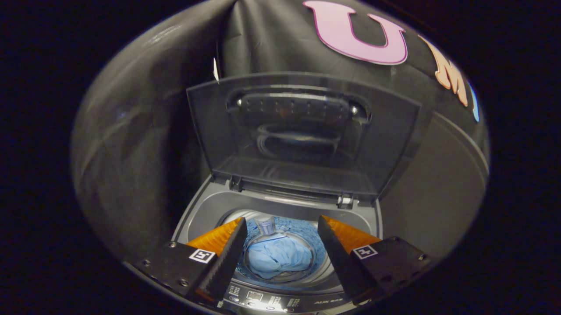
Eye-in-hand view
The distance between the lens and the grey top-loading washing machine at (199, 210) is 23.2 cm.
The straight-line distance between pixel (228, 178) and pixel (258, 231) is 14.5 cm.
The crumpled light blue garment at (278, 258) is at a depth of 22.5 cm.
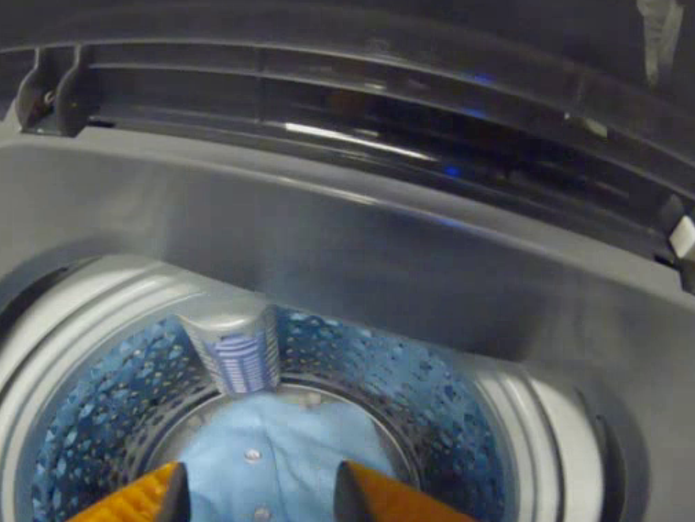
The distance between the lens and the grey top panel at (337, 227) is 11.3 cm.
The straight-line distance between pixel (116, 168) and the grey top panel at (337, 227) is 6.5 cm.
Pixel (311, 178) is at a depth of 10.7 cm.
